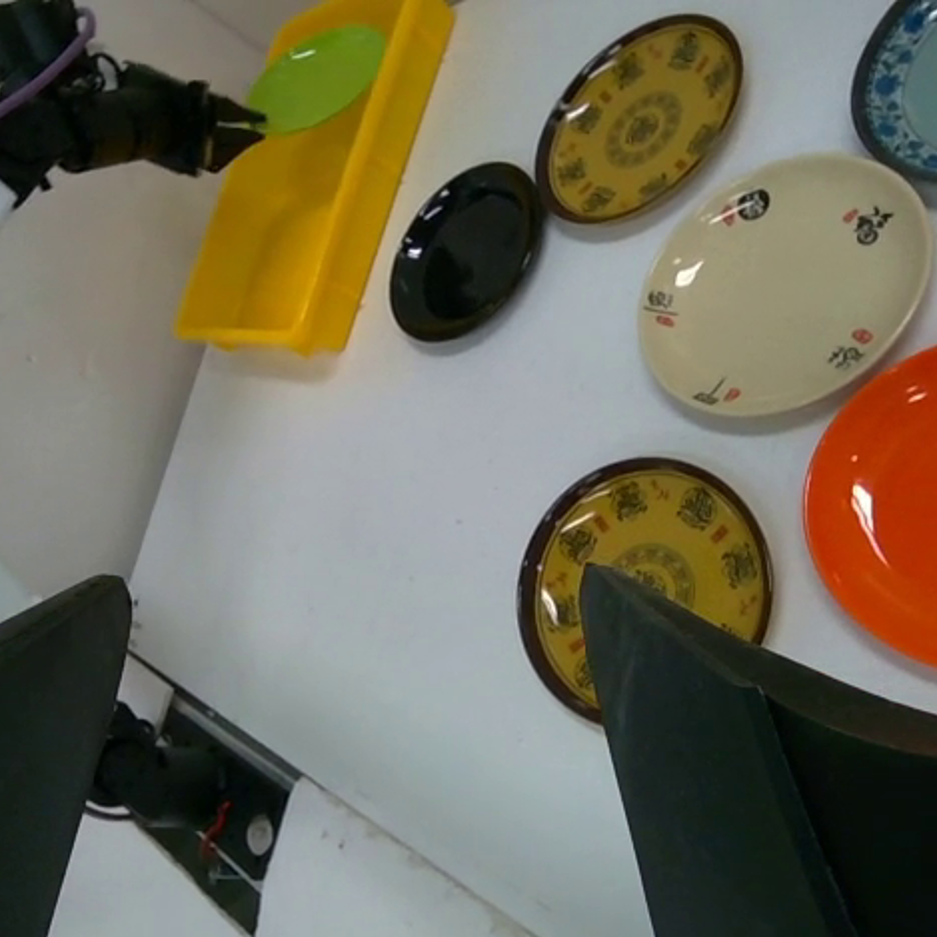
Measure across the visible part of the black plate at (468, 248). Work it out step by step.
True size ≈ 14.6 cm
Opposite edges: (415, 336), (516, 168)
Size in the image = √((516 − 415)² + (336 − 168)²) = 196 px
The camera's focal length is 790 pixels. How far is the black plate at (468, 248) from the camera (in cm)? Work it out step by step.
Depth = focal length × true size ÷ size in the image = 790 × 14.6 ÷ 196 = 58.8 cm
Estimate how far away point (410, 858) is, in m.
0.505
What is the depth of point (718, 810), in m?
0.089
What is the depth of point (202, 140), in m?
0.683
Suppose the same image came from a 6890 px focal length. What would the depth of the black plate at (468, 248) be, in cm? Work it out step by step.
Depth = focal length × true size ÷ size in the image = 6890 × 14.6 ÷ 196 = 513.2 cm
